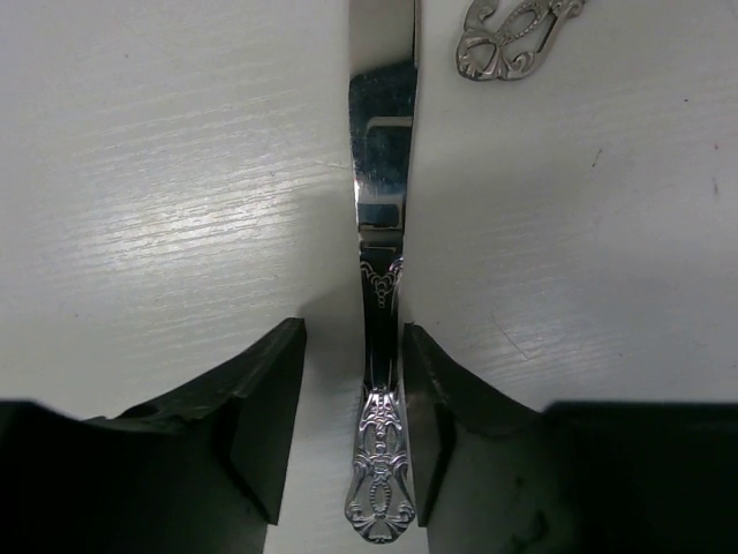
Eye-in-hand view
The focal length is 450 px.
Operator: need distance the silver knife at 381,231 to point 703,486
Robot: about 11.6 centimeters
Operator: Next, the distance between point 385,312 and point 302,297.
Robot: about 2.8 centimeters
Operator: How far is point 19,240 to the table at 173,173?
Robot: about 5.8 centimeters
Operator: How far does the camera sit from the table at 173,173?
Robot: about 13.9 centimeters
